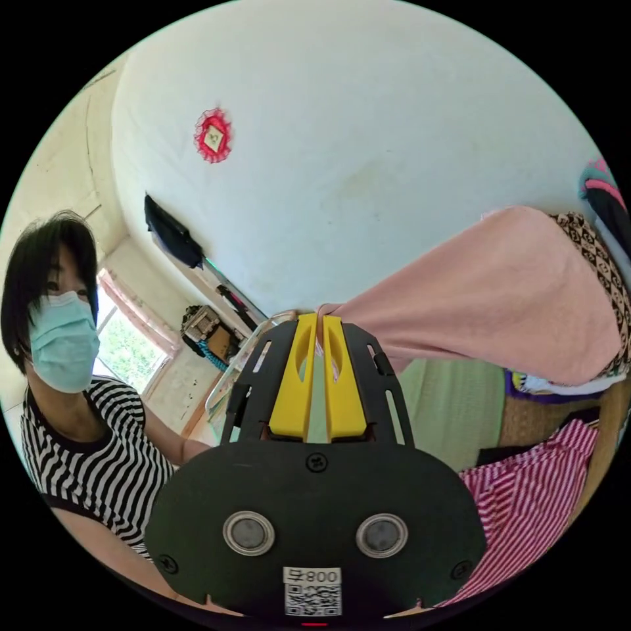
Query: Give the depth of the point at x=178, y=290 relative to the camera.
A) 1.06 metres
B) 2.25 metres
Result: B
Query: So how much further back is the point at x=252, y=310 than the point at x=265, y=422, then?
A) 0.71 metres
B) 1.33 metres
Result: B
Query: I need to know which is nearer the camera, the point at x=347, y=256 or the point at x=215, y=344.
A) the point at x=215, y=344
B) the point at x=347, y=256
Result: B
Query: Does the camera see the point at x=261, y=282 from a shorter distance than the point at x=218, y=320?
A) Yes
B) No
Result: A
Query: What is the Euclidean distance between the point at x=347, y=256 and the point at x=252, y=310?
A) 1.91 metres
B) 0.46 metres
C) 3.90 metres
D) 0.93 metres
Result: D
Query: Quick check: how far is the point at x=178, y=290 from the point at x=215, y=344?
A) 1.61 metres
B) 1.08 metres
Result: B
